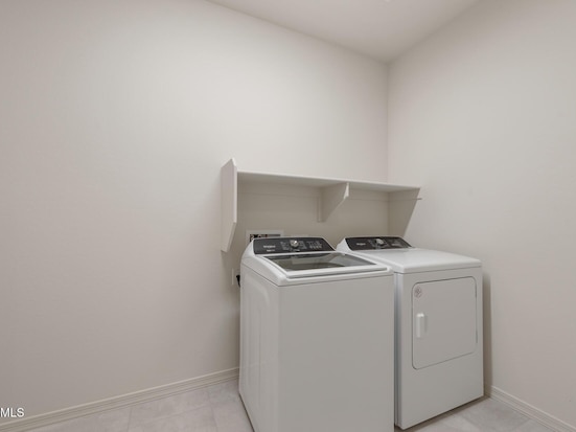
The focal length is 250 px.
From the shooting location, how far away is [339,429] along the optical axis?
114 cm

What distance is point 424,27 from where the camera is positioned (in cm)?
198

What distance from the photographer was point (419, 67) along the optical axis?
2148 mm

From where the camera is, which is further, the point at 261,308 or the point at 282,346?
the point at 261,308

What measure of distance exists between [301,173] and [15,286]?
1.85 meters

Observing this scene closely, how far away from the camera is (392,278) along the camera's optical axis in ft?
4.21

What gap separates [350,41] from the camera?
216 centimetres

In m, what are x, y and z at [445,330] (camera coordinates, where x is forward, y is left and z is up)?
(1.44, -0.90, -0.65)

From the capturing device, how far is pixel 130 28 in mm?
1548

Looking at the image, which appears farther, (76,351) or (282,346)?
(76,351)

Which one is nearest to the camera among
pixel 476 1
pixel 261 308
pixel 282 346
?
pixel 282 346

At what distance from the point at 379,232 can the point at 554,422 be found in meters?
1.52

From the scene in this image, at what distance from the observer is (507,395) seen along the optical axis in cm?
153

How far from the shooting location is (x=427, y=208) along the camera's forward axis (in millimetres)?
2076

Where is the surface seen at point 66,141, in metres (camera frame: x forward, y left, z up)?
(1.40, 1.24, 0.42)

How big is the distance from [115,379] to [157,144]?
144cm

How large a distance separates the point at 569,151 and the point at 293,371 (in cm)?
177

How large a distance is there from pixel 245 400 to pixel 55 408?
102cm

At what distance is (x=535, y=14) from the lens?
145cm

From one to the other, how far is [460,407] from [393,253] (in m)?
0.96

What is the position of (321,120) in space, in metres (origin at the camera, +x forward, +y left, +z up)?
(2.14, -0.28, 0.81)

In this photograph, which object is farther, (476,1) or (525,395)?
(476,1)

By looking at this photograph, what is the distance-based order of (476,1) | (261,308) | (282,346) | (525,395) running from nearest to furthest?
1. (282,346)
2. (261,308)
3. (525,395)
4. (476,1)
